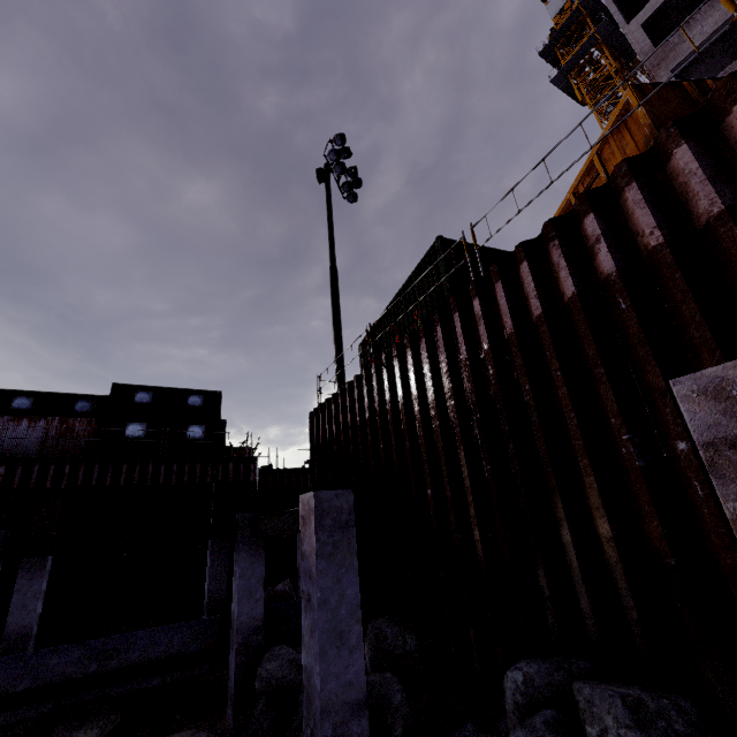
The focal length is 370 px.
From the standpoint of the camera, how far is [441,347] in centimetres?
686

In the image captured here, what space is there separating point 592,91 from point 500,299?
41.8 metres

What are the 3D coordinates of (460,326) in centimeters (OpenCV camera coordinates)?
(161, -74, 648)

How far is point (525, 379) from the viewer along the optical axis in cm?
517

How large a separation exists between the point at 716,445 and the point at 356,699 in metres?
4.96

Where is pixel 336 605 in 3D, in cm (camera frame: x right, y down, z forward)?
(-41, 303, 472)

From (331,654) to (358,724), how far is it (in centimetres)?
81

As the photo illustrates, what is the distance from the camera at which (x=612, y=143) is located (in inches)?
226

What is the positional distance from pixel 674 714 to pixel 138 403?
2486cm

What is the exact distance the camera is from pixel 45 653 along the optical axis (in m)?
8.13

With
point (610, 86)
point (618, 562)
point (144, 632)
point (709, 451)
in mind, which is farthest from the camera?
point (610, 86)

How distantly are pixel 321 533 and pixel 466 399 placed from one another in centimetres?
319

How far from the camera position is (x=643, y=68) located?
47812 mm

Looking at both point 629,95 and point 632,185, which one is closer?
point 632,185

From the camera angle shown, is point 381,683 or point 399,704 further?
point 381,683

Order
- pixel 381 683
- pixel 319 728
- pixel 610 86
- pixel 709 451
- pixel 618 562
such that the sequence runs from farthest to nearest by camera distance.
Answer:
pixel 610 86, pixel 381 683, pixel 319 728, pixel 618 562, pixel 709 451

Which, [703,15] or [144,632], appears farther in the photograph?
[703,15]

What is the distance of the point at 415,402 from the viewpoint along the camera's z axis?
291 inches

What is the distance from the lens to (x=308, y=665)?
183 inches

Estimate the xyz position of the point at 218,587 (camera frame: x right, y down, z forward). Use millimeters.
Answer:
(-5075, 7409, 12445)

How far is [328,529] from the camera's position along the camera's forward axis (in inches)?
198

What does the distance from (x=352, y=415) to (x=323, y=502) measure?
15.7 feet

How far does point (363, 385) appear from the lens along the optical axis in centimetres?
970
